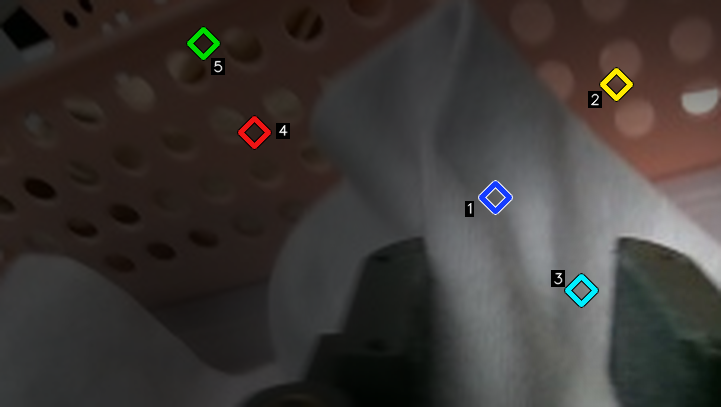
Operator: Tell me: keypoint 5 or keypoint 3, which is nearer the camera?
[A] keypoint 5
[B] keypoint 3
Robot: B
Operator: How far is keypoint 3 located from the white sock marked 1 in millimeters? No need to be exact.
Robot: 19 millimeters.
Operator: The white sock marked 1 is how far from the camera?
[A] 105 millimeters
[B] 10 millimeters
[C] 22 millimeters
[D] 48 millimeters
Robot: A
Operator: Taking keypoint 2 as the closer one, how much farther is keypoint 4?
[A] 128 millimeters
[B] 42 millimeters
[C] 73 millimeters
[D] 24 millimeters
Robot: D
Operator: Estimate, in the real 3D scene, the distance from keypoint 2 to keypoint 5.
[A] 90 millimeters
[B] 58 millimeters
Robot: A
